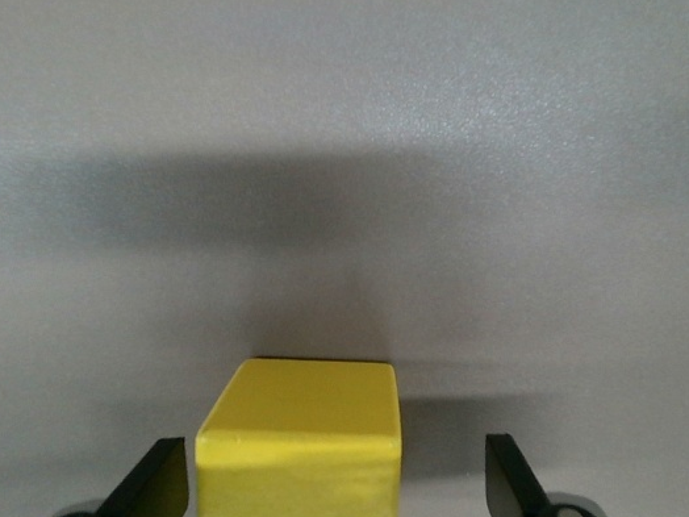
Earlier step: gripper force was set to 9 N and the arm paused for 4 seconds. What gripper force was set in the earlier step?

9 N

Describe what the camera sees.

A smooth yellow block sits on a plain grey surface at the bottom of the view. A dark gripper finger is on each side of it, and soft shadows fall across the surface.

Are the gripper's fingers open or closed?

Open

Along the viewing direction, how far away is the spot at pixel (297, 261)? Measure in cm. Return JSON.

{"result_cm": 15.5}

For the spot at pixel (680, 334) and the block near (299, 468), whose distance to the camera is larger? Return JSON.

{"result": "spot at pixel (680, 334)"}

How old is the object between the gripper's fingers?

I can't tell its age from a photo.

